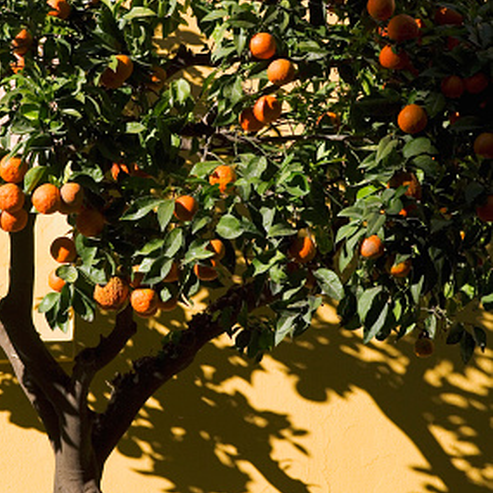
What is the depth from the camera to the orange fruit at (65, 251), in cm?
344.5
